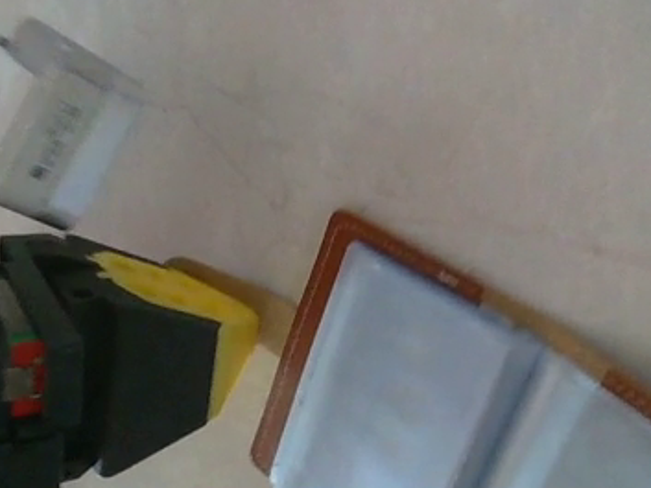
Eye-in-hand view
(1) how much behind the spot at (x=412, y=385) is the spot at (x=259, y=89)
(Unit: centimeters) Roughly is fine. Answer in a sentence.
Solution: The camera's distance to the spot at (x=259, y=89) is greater than its distance to the spot at (x=412, y=385) by 5cm.
(2) From the spot at (x=259, y=89), how far is the spot at (x=412, y=385) (centimeters)? Roughly is fine. Answer in a sentence.
Solution: The distance separating the spot at (x=259, y=89) and the spot at (x=412, y=385) is roughly 12cm.
(3) Give me the depth of the spot at (x=391, y=137). (Unit: centimeters) Roughly is fine. Answer in a sentence.
Solution: In camera coordinates, the spot at (x=391, y=137) has a depth of 23cm.
(4) Am I right that the spot at (x=21, y=52) is closer to the camera than the spot at (x=118, y=378), or not? Write 1 for yes and 0 for no.
Solution: 1
(5) Depth to the spot at (x=639, y=30), please. (Unit: centimeters) Roughly is fine. Answer in a sentence.
Solution: In camera coordinates, the spot at (x=639, y=30) has a depth of 18cm.
(6) The spot at (x=262, y=190) — depth (centimeters)? Roughly is fine. Answer in a sentence.
Solution: The picture puts the spot at (x=262, y=190) at a depth of 26cm.
(7) Tell me how far it is between the spot at (x=391, y=137) and the spot at (x=118, y=378). (Unit: centimeters) Roughly is fine. Answer in a sentence.
Solution: The spot at (x=391, y=137) and the spot at (x=118, y=378) sit about 11cm from each other.
